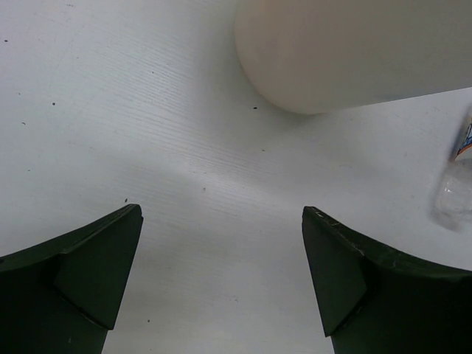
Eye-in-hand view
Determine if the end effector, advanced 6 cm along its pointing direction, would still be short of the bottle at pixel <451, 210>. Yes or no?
yes

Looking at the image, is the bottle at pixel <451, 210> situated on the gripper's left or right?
right

